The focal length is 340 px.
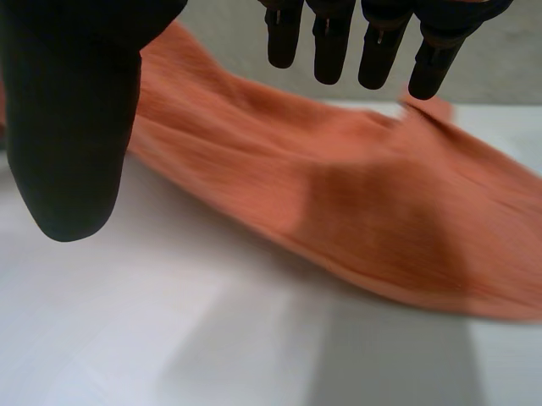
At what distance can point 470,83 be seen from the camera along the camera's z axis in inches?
22.42

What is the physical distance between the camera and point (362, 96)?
0.642m

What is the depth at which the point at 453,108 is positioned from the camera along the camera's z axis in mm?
558

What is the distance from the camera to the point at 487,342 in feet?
0.606

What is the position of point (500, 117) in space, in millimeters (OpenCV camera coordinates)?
(346, -123, 493)

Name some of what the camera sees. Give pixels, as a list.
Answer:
- towel [339,204]

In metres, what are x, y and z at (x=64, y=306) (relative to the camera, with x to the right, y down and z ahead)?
(-0.138, 0.072, 0.225)

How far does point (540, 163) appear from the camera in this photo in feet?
1.076

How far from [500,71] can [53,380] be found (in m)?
0.696

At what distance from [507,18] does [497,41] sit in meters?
0.032

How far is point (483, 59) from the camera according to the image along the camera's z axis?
1.795 feet

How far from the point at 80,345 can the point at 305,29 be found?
0.616 meters

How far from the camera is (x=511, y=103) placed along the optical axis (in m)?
0.562

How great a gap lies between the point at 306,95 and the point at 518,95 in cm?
36.7

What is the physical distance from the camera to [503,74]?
54.8 centimetres
